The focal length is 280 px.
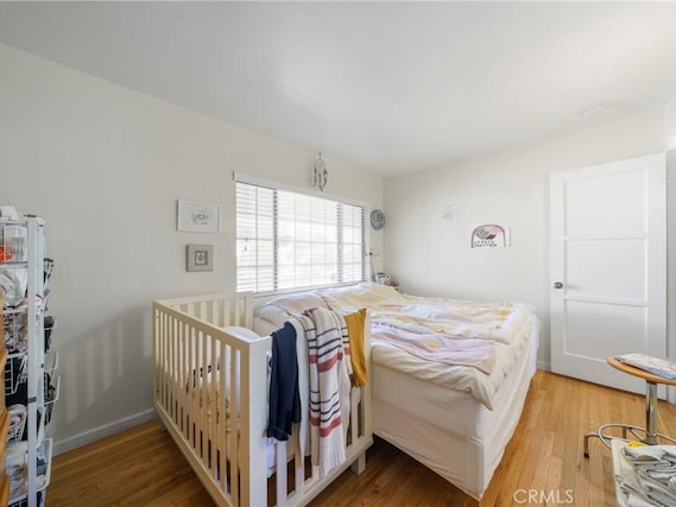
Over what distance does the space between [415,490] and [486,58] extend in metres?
2.59

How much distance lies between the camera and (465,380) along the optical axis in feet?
4.20

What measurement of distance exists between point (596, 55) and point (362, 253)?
305 cm

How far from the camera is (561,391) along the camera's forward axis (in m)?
2.42

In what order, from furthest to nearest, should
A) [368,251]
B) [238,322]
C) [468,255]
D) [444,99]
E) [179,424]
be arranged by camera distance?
[368,251] > [468,255] > [238,322] > [444,99] > [179,424]

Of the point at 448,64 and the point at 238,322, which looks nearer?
the point at 448,64

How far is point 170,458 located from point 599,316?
3701 mm

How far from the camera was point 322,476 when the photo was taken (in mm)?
1378

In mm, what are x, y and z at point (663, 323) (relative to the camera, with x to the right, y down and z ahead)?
(2774, 595, 2202)

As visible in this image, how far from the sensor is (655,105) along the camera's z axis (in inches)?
88.4

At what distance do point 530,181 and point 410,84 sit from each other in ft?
6.46

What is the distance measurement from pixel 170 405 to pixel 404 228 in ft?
11.2

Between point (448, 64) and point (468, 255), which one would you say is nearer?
point (448, 64)

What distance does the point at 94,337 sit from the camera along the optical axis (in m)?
1.98

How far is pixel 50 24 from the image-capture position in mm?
1561

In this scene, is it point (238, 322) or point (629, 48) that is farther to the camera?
point (238, 322)

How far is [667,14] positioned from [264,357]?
8.79 feet

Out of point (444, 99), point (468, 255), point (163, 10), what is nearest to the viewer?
point (163, 10)

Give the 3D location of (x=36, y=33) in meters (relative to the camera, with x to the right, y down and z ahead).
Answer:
(-1.68, -1.23, 1.63)

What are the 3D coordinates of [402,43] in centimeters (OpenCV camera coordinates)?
(38, -123, 159)

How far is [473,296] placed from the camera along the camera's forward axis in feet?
11.2

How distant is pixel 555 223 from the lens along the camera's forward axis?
108 inches

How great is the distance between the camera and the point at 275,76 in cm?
194
